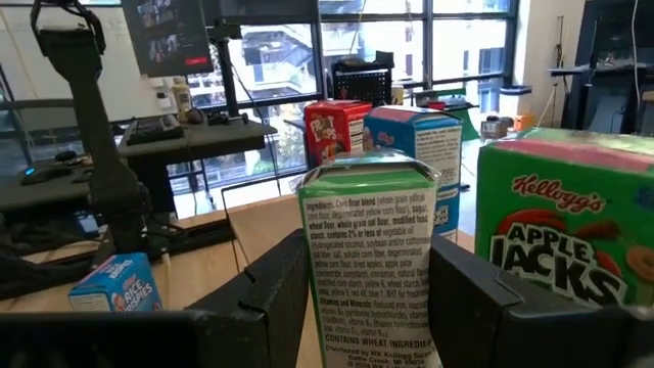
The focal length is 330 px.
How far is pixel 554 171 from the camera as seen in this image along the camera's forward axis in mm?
129

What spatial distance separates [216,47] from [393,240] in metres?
1.476

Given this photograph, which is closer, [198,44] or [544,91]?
[198,44]

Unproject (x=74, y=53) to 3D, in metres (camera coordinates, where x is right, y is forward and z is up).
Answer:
(-0.415, 0.523, 0.209)

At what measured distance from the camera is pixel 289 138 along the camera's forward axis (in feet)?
12.029

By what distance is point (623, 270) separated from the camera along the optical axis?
11.8 centimetres

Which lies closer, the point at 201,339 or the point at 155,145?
the point at 201,339

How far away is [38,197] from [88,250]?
0.321m

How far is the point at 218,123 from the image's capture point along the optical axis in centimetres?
125.5

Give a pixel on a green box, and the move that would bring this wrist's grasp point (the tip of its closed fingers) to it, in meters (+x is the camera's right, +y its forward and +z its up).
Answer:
[373,255], offset (0.000, -0.017, -0.001)

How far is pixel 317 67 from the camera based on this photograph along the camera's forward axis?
3.875 m

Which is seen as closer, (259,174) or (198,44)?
(198,44)

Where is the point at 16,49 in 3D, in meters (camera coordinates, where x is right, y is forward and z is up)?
(-2.304, 2.387, 0.978)

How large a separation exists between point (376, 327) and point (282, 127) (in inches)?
144.28

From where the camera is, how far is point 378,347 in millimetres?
98

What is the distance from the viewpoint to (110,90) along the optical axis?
8.807ft

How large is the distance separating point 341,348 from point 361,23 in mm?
4383

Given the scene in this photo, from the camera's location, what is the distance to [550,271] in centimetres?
14.3
